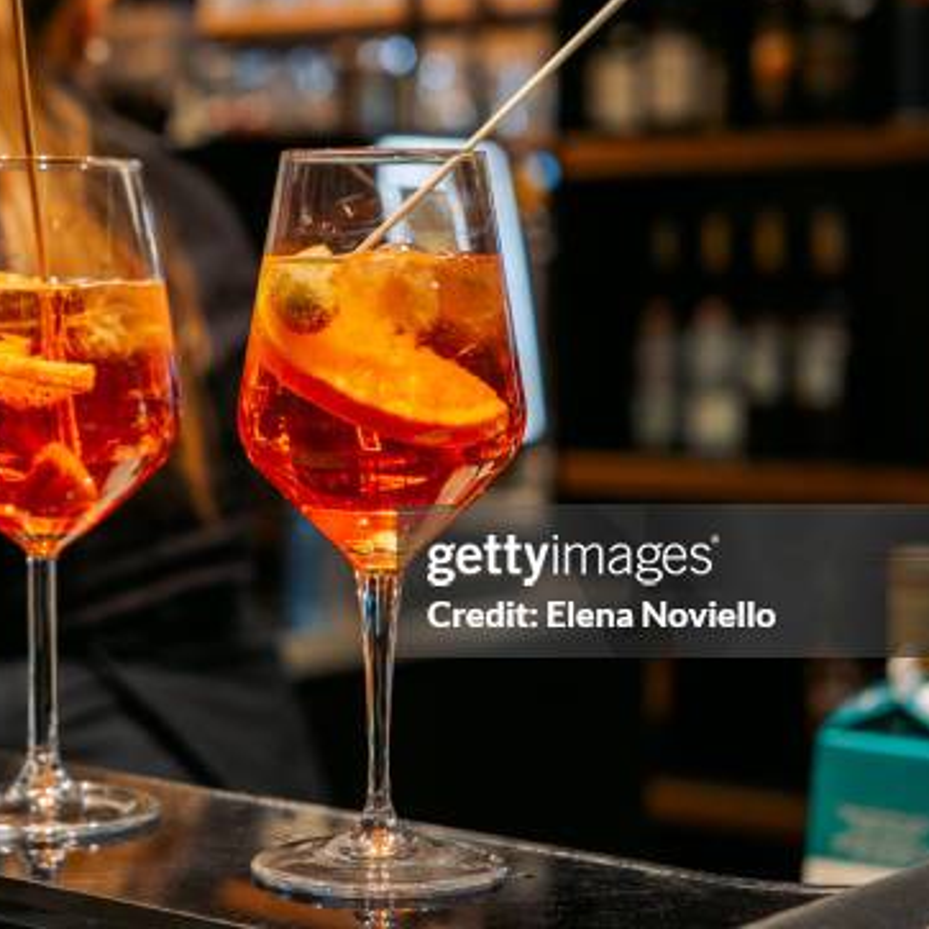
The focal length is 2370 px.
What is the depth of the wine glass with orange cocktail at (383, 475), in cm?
93.8
